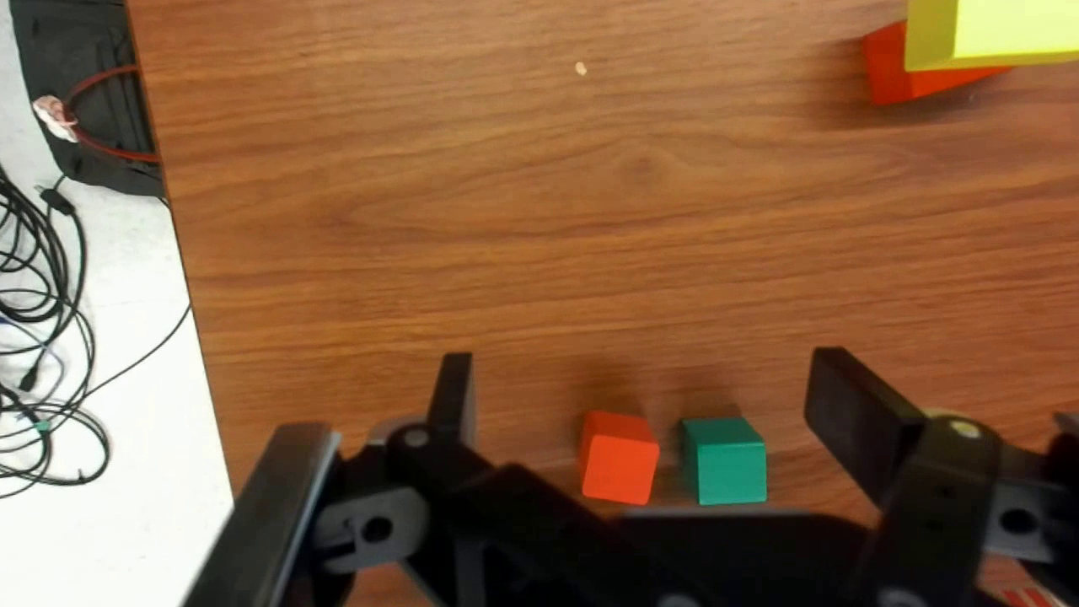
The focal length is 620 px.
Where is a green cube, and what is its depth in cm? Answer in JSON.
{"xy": [732, 473], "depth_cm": 26.8}
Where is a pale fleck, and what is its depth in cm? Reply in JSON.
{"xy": [580, 68], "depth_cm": 26.7}
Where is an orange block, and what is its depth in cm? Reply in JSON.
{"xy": [620, 469], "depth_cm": 26.5}
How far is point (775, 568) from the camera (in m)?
0.086
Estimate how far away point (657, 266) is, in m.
0.282
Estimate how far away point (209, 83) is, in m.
0.269
